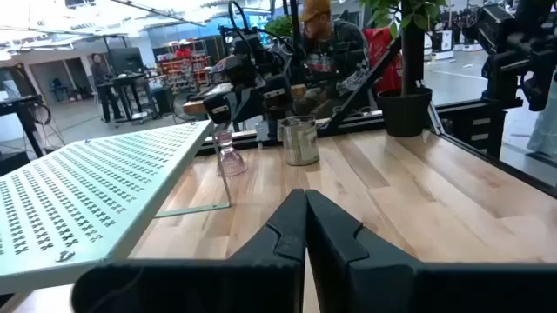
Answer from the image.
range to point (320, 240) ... 0.08 meters
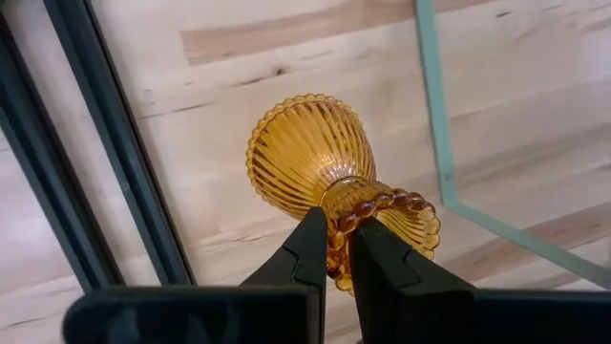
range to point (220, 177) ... 0.25 meters
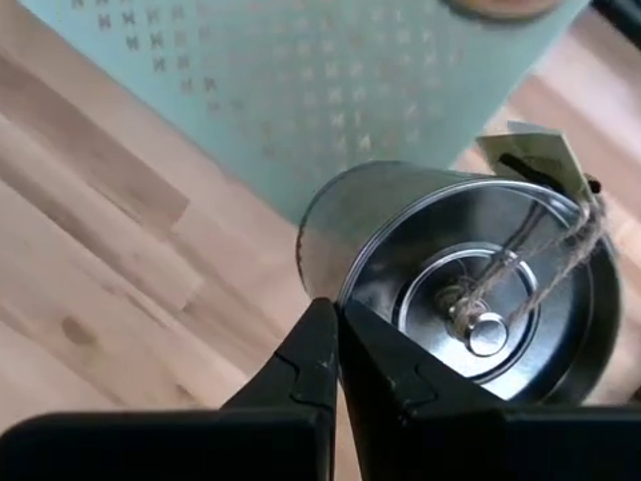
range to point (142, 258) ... 0.36 meters
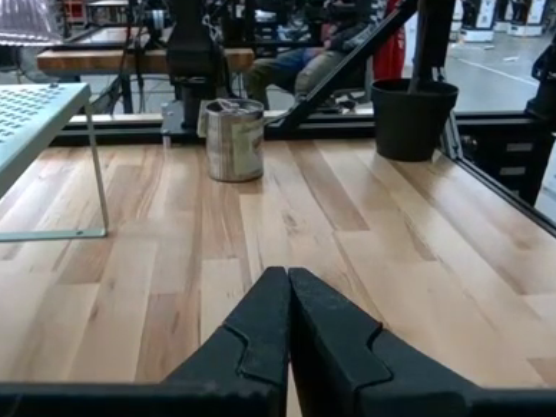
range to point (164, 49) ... 1.62 meters
